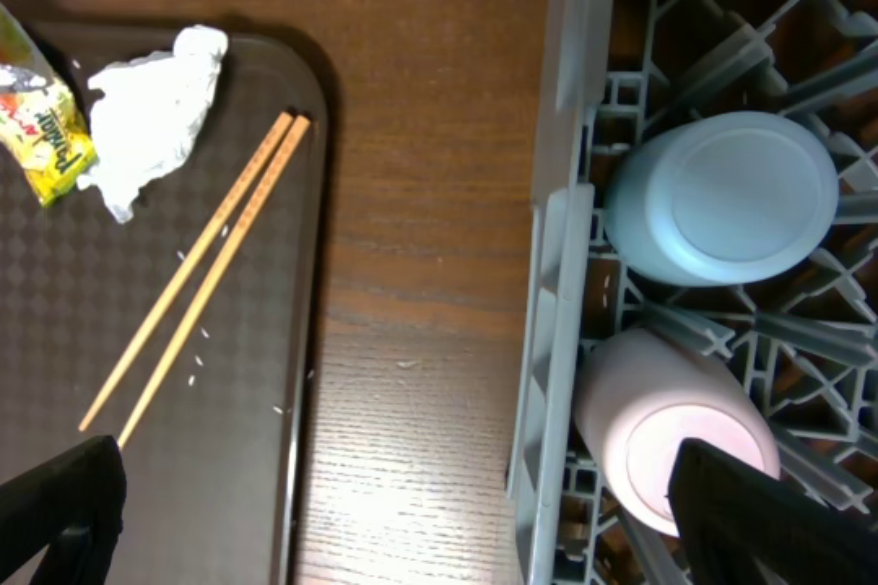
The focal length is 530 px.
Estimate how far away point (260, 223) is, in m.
0.31
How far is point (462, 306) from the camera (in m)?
0.30
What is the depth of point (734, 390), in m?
0.19
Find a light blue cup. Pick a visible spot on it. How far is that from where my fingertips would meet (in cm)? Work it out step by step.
Where the fingertips would meet: at (403, 483), depth ≈ 9.5 cm
Light blue cup: at (725, 189), depth ≈ 17.1 cm
Ahead = object depth − fingertip depth = 17.1 − 9.5 = 7.6 cm
Right of the fingertips ≈ 10.5 cm
Down from the fingertips ≈ -6.8 cm
Distance = √(ahead² + right² + down²) = √(7.6² + 10.5² + (-6.8)²) = 14.6 cm
